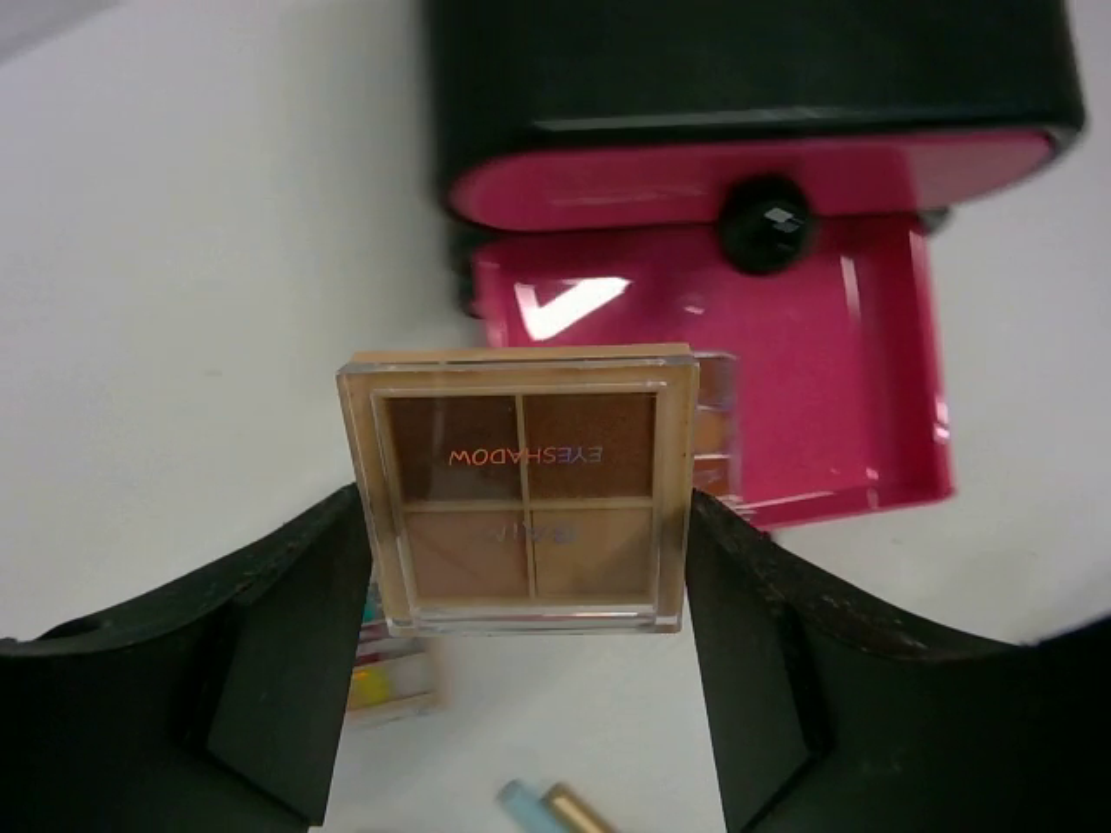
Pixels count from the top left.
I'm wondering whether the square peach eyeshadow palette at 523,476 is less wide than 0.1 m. Yes.
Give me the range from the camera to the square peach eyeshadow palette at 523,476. About 131 mm.
